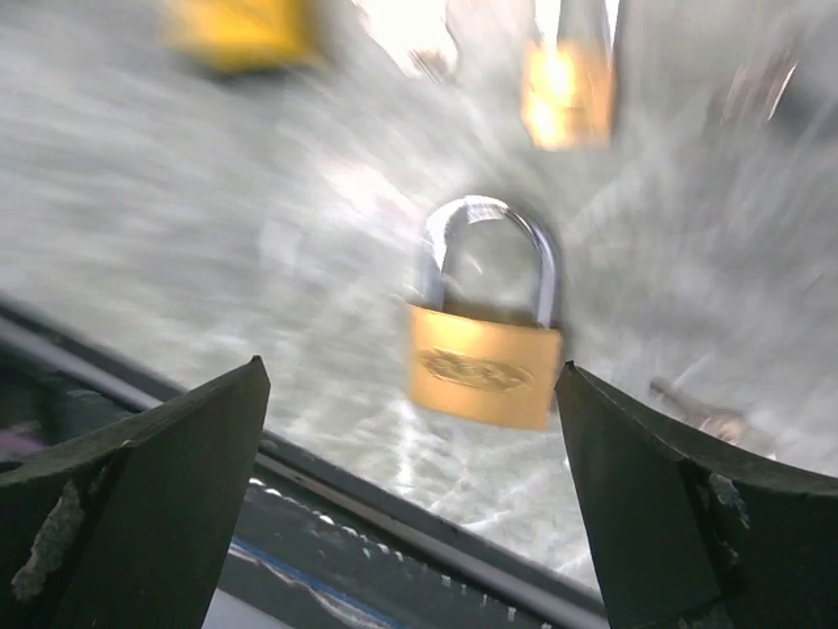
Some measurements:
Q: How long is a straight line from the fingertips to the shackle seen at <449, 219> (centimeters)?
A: 9.6
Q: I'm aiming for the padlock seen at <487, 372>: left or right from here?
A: right
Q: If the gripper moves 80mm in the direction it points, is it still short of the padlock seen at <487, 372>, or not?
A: No
